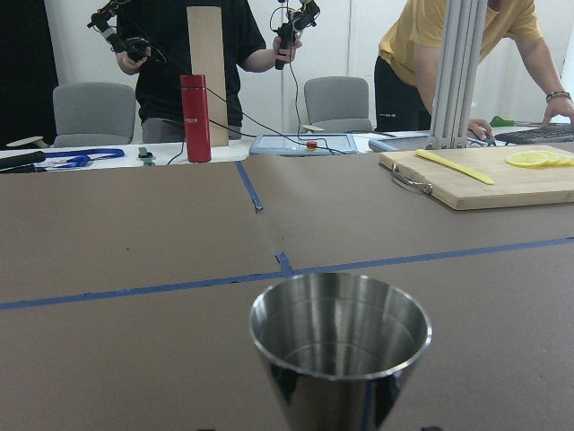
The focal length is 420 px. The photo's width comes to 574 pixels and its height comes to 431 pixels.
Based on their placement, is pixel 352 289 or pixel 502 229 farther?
pixel 502 229

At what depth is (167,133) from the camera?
1.542 metres

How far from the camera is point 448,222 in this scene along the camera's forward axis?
47.5 centimetres

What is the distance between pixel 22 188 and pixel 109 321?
0.401 meters

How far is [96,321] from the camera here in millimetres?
306

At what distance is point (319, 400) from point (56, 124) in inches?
92.37

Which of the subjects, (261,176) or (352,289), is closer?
(352,289)

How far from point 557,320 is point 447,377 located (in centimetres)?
11.6

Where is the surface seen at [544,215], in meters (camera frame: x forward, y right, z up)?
(0.491, 0.304, 0.002)

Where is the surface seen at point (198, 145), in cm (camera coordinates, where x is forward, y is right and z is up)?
(110.6, -23.6, 19.0)

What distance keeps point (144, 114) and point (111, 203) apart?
1162 mm

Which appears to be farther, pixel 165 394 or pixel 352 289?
pixel 165 394

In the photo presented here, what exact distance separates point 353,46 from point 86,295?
2.574m

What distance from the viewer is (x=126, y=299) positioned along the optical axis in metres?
0.332

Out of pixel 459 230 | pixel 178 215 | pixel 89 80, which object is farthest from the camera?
pixel 89 80

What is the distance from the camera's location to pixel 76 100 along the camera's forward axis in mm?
2043

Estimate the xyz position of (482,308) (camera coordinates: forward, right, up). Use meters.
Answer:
(0.319, 0.149, -0.069)

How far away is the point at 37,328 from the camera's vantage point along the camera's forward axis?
29.9 cm

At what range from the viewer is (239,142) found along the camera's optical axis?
4.520 feet

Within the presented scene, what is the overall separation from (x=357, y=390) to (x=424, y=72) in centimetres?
158.2

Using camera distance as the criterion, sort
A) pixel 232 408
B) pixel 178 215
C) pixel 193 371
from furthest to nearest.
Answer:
pixel 178 215 > pixel 193 371 > pixel 232 408

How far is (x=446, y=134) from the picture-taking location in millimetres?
764

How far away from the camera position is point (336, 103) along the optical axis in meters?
2.468
